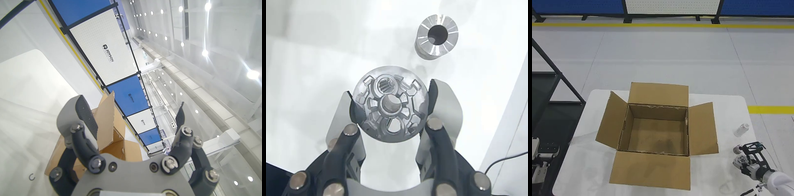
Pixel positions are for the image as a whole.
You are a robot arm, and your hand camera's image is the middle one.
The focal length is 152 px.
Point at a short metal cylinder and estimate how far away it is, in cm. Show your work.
Pixel: (437, 36)
Edge pixels: (417, 33), (456, 42)
Size in pixels = √((456 - 417)² + (42 - 33)²) = 40 px
Physical size ≈ 3.7 cm
Distance = focal length · physical size / size in pixels = 152 · 3.7 / 40 = 14.1 cm
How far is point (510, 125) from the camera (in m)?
0.803
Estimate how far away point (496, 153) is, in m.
0.826
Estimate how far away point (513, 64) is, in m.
0.177
